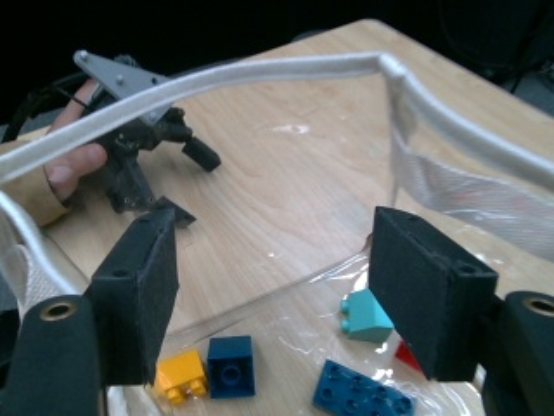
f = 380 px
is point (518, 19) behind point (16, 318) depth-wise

Yes.

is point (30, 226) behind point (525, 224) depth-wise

No.

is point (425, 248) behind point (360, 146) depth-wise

No.

